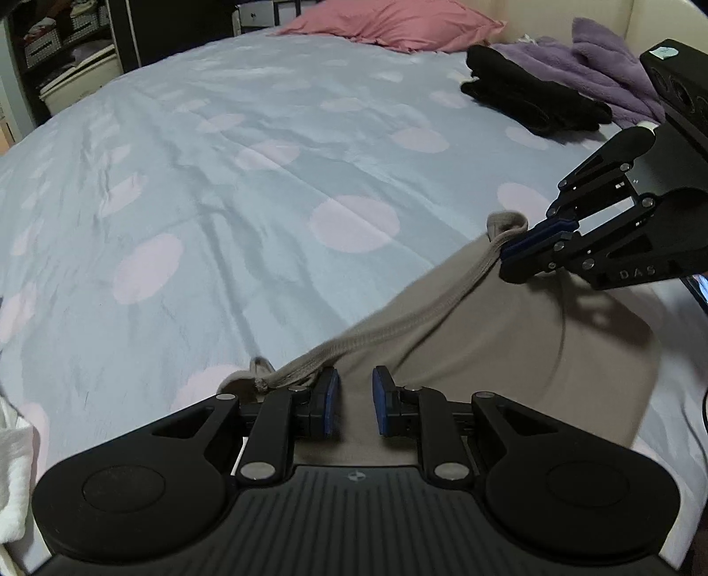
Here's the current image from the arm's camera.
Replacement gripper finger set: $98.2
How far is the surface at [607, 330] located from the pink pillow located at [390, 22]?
Close to 0.966 m.
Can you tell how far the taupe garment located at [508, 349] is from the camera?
Approximately 0.169 m.
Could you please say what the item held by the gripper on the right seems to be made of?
It seems to be made of soft, woven or knitted fabric.
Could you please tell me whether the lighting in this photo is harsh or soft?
The lighting is soft and fairly even, without harsh glare.
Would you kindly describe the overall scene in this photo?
A black two-fingered gripper is in the foreground over a bed with a pale blue, spotted cover, and another black robotic gripper reaches in from the right to hold a taupe piece of clothing. Other fabric items in black, purple and pink lie towards the far side of the bed. Some storage containers can be seen at the upper left.
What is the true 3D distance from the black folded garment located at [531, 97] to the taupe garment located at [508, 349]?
I'd say 0.428 m.
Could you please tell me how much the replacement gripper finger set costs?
The replacement gripper finger set costs $98.2.
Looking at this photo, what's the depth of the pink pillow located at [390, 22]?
Maybe 0.703 m.
